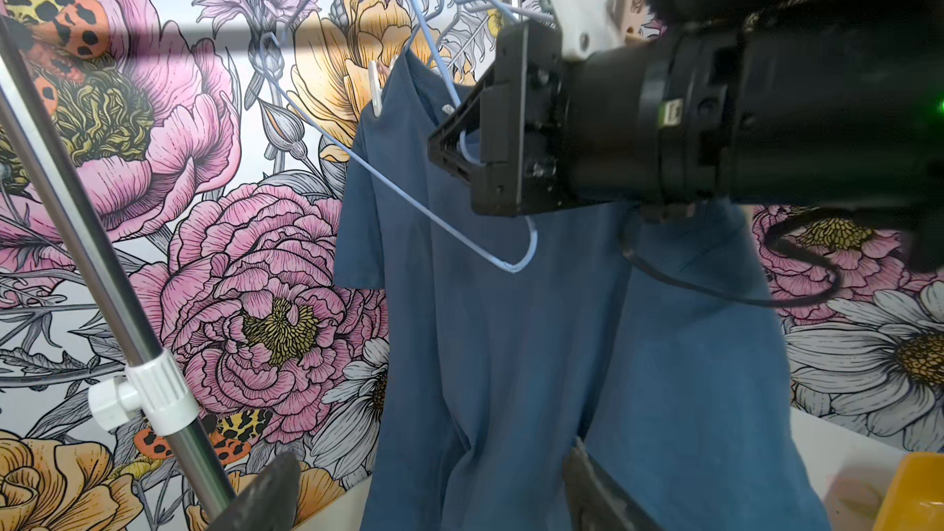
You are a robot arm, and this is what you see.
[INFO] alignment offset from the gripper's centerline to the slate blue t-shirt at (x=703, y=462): right by 14.4 centimetres / down by 8.1 centimetres
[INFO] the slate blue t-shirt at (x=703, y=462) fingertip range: 17.7 centimetres
